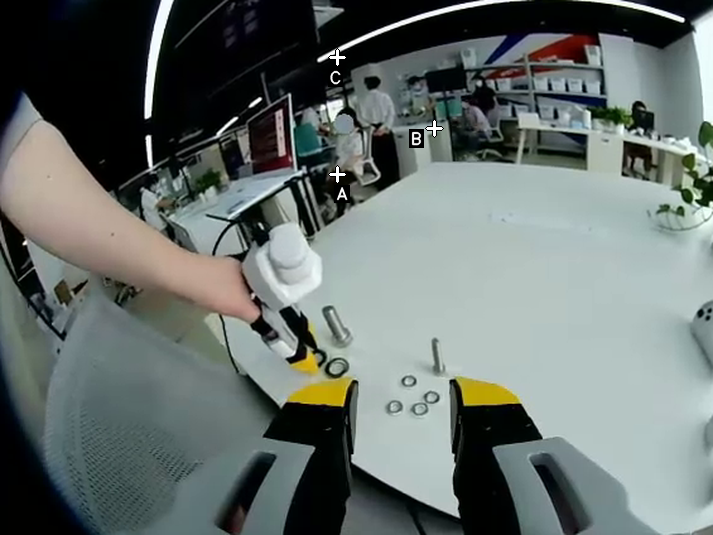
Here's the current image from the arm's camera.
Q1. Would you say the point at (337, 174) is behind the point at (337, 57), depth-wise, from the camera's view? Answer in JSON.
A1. {"estimate": false}

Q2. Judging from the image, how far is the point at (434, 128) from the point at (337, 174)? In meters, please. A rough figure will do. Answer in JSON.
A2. {"estimate_m": 2.0}

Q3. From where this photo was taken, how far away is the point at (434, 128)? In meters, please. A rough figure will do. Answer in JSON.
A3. {"estimate_m": 3.5}

